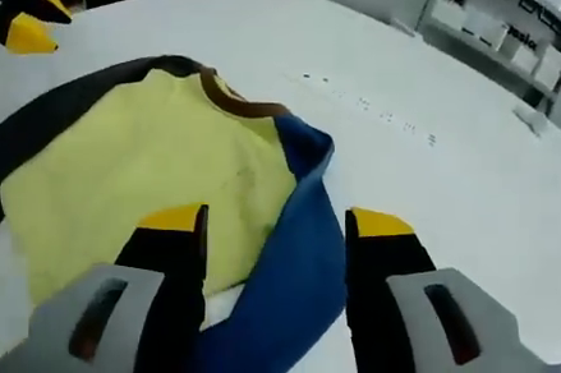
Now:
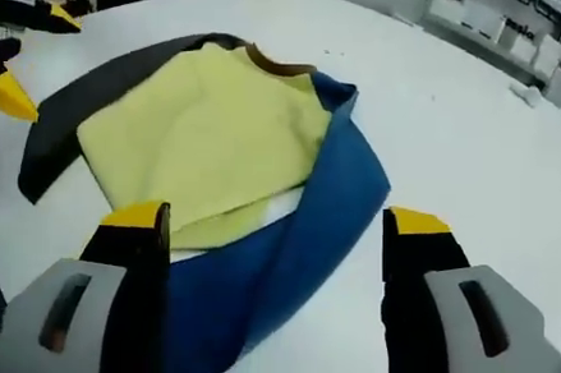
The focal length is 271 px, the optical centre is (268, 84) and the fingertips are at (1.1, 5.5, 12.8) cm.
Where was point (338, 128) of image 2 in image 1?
[300, 198]
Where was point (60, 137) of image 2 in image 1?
out of view
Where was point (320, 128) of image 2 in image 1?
[272, 208]
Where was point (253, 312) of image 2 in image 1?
out of view
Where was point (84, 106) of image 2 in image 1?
[11, 158]
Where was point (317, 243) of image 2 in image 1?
[260, 348]
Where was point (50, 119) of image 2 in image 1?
out of view
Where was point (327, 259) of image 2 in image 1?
[271, 367]
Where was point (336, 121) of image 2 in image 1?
[300, 190]
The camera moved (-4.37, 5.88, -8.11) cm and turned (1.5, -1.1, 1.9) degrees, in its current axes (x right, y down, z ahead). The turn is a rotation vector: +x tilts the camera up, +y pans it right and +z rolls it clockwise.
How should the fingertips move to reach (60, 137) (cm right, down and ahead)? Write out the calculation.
Same point in image 1: out of view, so can't triangulate
Estimated depth ≈ 20.8 cm
Right of the camera ≈ -20.8 cm
Down from the camera ≈ 5.3 cm
From the fingertips = (right, down, depth) - fingertips = (-20.8, 5.3, 20.8) - (1.1, 5.5, 12.8) = (-21.9, -0.2, 8.0) cm
Would closing now pinch that exact spot? no
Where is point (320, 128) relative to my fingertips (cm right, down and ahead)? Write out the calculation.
Same point in image 1: (272, 208)
Lens distortion: small
Without the rotation = (272, 208) rotated by (-1.5, 1.1, -1.9) degrees = (282, 216)
Disparity in y = 216 - 128 = 88 px
Pixels from centre = 216 - 84 = 132 px
Depth = (focal length · move down - pixels from centre · move ahead) / disparity = (271 · 5.88 - 132 · (-8.11)) / 88 = (1593.48 - (-1070.52)) / 88 = 2664 / 88 = 30.3 cm
Right of the camera = (x - centre x) · depth / focal length = (320 - 268) · 30.3 / 271 = 5.8 cm
Down from the camera = (y - centre y) · depth / focal length = (128 - 84) · 30.3 / 271 = 4.9 cm
From the fingertips = (right, down, depth) - fingertips = (5.8, 4.9, 30.3) - (1.1, 5.5, 12.8) = (4.7, -0.6, 17.5) cm
Would closing now pinch that exact spot? no
